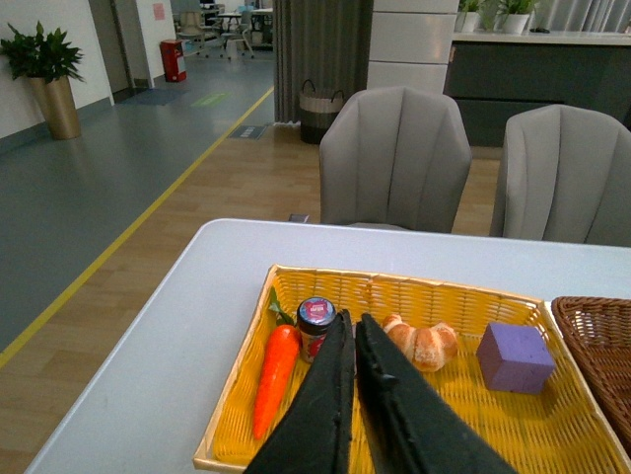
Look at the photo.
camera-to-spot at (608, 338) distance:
53.1 cm.
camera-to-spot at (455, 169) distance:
99.6 cm.
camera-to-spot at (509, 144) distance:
98.5 cm.
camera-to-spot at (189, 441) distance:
42.7 cm.
